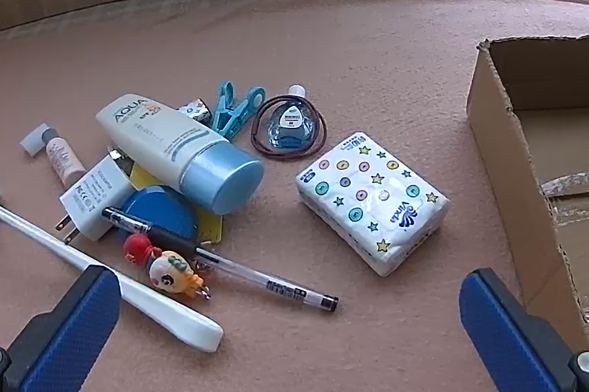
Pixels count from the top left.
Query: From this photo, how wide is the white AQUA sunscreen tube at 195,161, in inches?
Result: My estimate is 1.6 in.
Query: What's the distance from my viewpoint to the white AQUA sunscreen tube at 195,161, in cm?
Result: The camera is 22.6 cm from the white AQUA sunscreen tube at 195,161.
